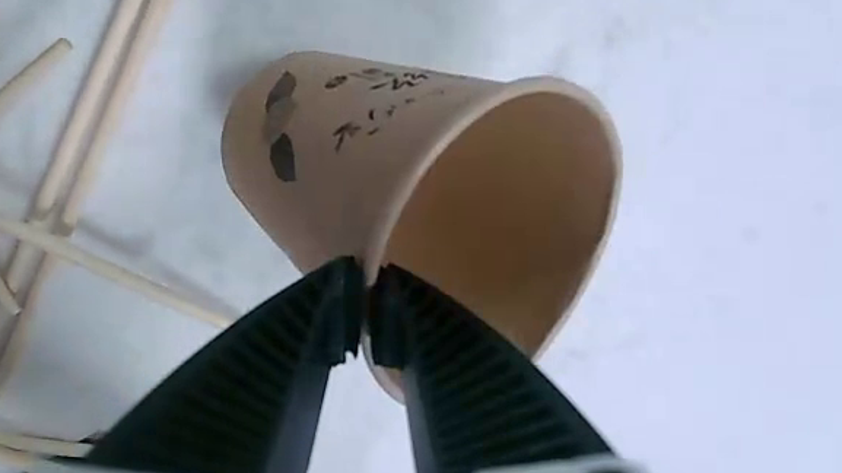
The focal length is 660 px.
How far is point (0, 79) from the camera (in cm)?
20.8
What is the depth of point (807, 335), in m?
0.251
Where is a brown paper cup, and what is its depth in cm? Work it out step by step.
Position in the image: (472, 183)
Opposite edges: (235, 101), (603, 240)
Size in the image = sqrt((603 - 235)^2 + (240 - 101)^2) = 393 px
Real size: about 11.7 cm
Depth = focal length * real size / size in the image = 660 * 11.7 / 393 = 19.6 cm
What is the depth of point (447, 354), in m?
0.108
